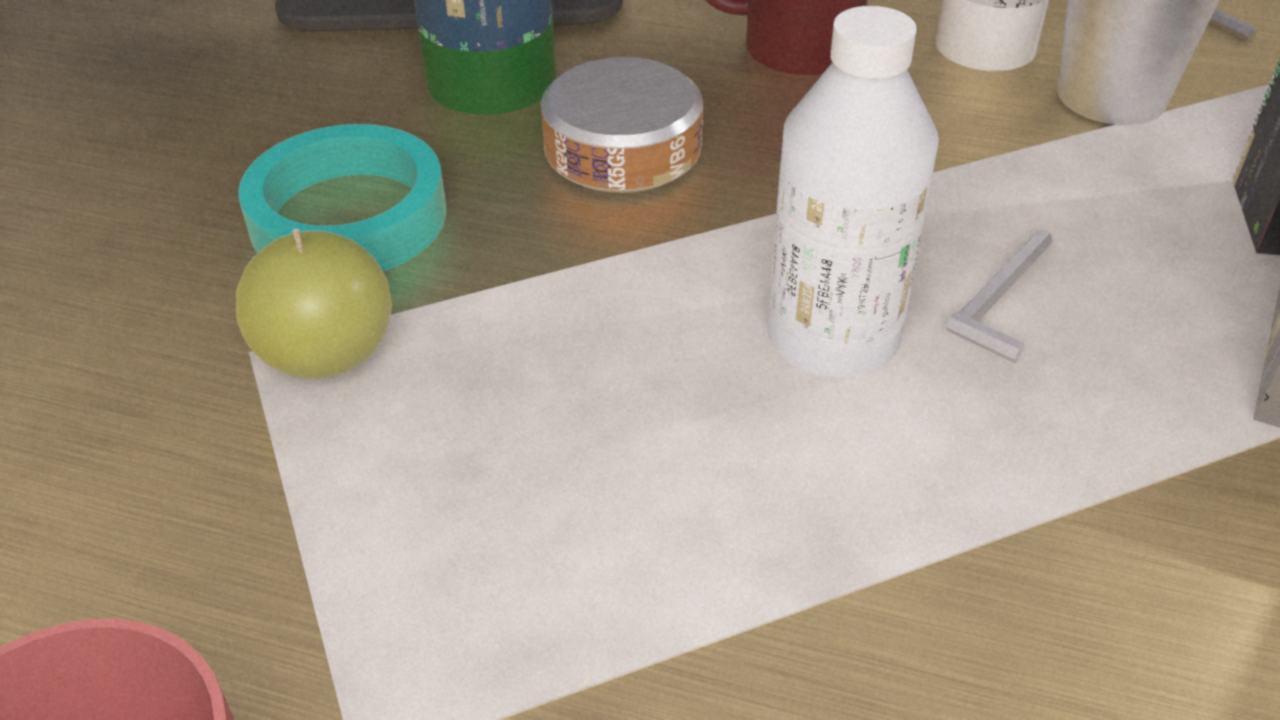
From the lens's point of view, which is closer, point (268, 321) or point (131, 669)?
point (131, 669)

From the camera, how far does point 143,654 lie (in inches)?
14.20

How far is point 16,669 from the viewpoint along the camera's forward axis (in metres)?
0.35

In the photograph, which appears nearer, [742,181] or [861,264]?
[861,264]

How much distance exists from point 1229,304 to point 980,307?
0.12 m

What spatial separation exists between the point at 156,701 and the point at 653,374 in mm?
242

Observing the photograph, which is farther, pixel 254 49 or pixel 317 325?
pixel 254 49

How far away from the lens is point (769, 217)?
2.024 ft

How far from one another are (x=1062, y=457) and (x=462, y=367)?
257mm

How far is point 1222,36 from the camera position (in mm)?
747

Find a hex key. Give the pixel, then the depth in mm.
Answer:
(990, 295), 558 mm

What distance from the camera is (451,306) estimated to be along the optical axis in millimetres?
570

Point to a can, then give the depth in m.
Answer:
[622, 124], 0.619 m

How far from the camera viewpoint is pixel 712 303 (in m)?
0.57

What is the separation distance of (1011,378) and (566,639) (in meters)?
0.23

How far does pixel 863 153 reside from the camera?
0.46m

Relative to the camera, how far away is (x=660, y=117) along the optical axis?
623mm

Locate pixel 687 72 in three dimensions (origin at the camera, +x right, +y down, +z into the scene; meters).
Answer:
(0.028, -0.170, 0.722)

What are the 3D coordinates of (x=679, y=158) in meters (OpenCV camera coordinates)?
(0.020, -0.104, 0.631)
